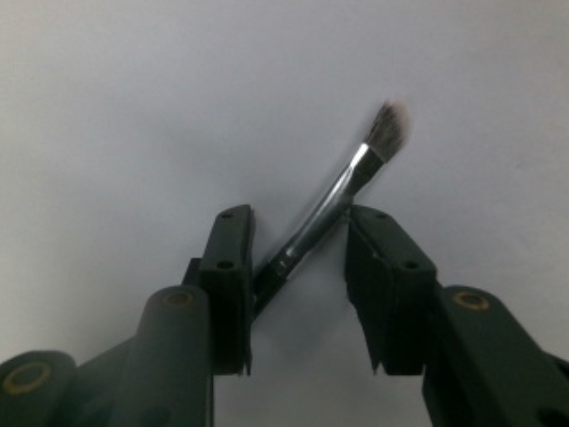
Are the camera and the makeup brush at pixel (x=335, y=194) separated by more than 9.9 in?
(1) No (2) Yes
1
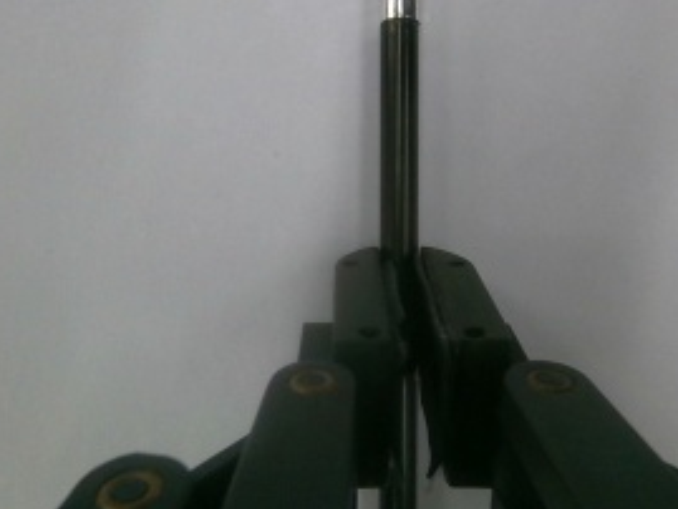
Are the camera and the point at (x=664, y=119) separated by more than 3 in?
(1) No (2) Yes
2
